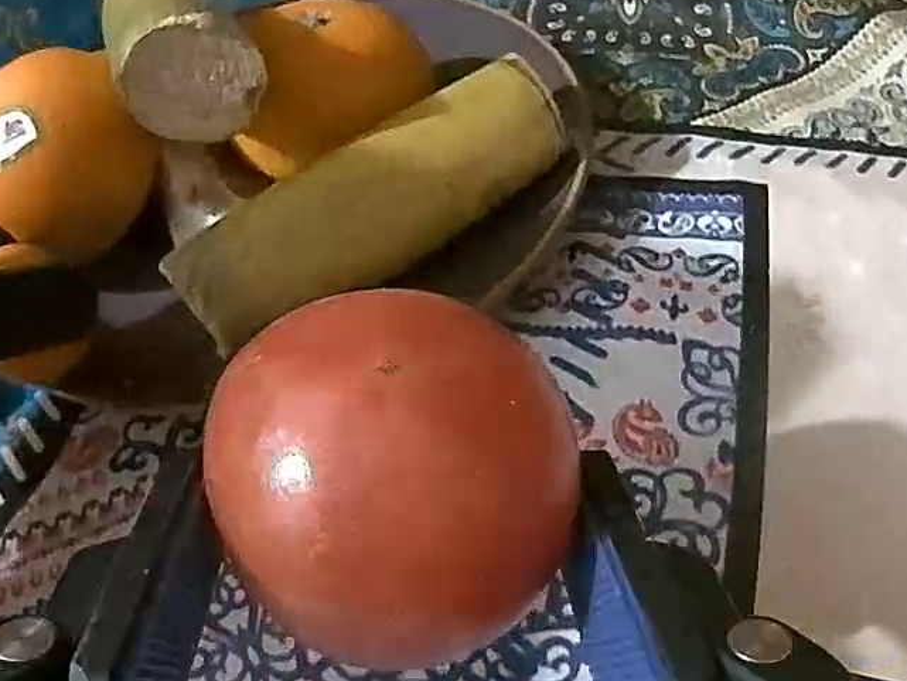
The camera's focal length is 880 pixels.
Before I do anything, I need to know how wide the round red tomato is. The true width of the round red tomato is 42 millimetres.
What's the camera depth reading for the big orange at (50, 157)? The depth of the big orange at (50, 157) is 213 millimetres.
